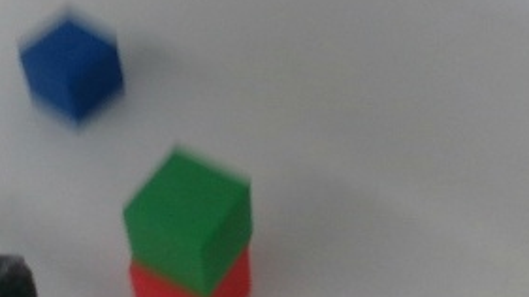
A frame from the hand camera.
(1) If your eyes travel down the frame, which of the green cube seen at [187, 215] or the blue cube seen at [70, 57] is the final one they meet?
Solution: the green cube
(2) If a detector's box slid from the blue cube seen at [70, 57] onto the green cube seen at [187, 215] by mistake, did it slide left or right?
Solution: right
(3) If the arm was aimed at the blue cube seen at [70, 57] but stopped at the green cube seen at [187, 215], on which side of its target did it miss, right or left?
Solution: right
